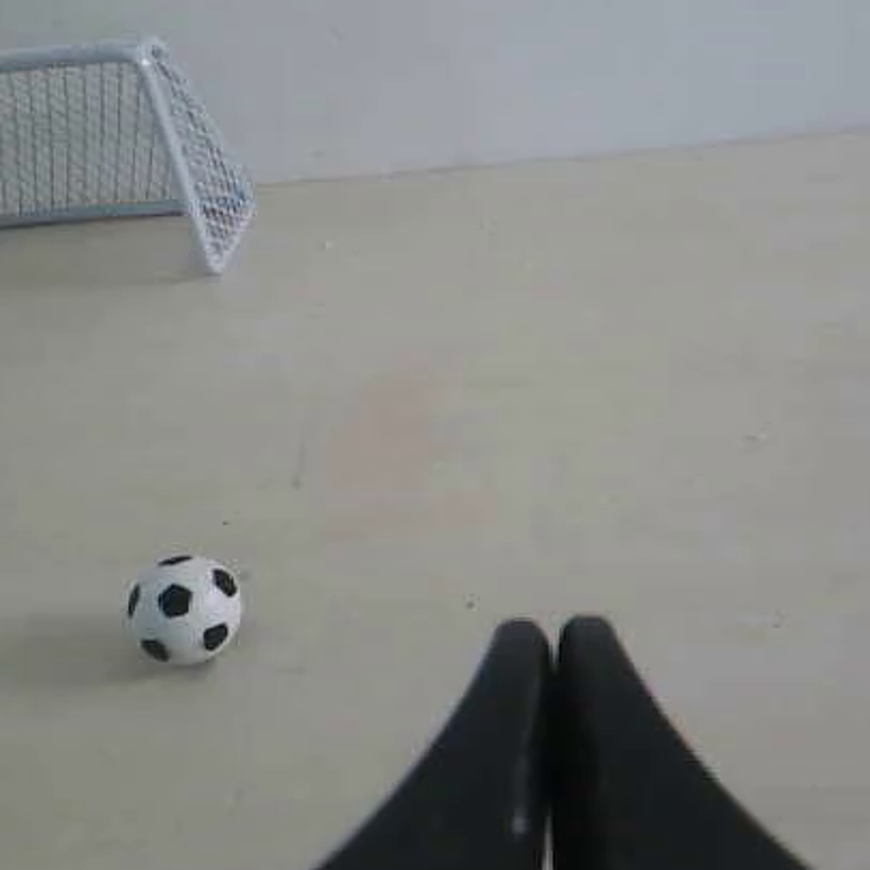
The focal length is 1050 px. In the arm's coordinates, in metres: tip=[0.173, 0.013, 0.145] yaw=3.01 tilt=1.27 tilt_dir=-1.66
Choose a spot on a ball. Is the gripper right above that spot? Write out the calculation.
Ball: at (187, 601)
Spot straight below the gripper: below the image
Offset right in the image ~ -0.137 m
Offset up in the image ~ 0.156 m
Image right, in the arm's axes = (cos(yaw), sin(yaw)) = (cos(3.01), sin(3.01)) = (-0.991, 0.131)
Image up, in the arm's axes = (-sin(yaw), cos(yaw)) = (-0.131, -0.991)
Move = offset right * image right + offset up * image up = -0.137 * (-0.991, 0.131) + 0.156 * (-0.131, -0.991) = (0.115, -0.173) m
New position = tip + move = (0.173, 0.013) + (0.115, -0.173) = (0.288, -0.160) m
Length of the move = sqrt(0.115**2 + (-0.173)**2) = 0.208 m
Lined up (within 0.02 m)? 0.208 >= 0.02, so no
